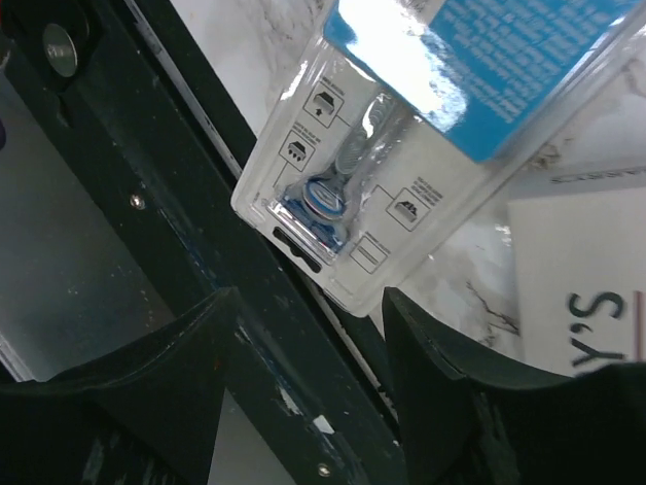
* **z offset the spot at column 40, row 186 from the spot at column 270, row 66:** 0.144 m.
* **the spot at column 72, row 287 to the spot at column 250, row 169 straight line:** 0.272 m.
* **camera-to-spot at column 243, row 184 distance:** 0.230 m.
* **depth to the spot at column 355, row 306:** 0.230 m.
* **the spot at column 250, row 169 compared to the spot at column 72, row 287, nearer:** The spot at column 250, row 169.
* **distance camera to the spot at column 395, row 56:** 0.145 m.
